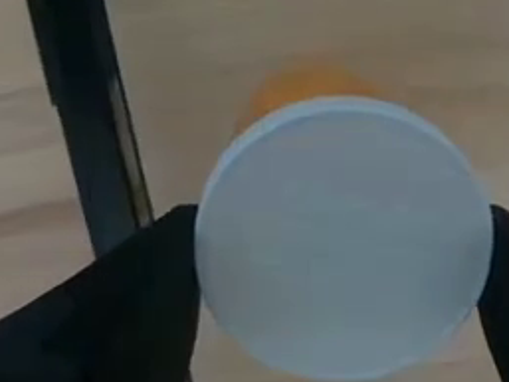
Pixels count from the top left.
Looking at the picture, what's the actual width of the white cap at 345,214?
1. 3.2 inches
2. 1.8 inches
2
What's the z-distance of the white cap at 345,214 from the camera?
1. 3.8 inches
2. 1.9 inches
1
